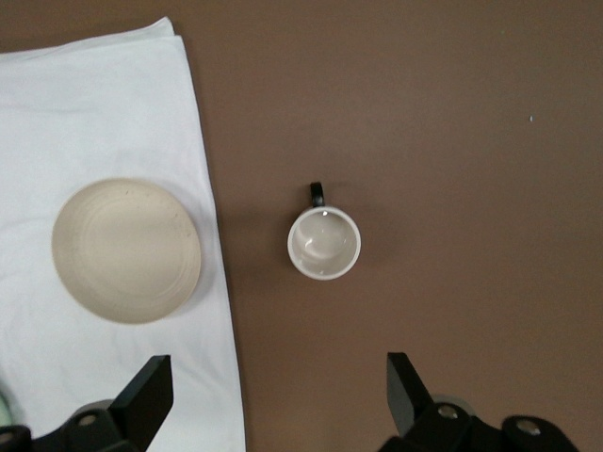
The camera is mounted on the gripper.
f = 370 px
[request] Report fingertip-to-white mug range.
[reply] 40.0 centimeters
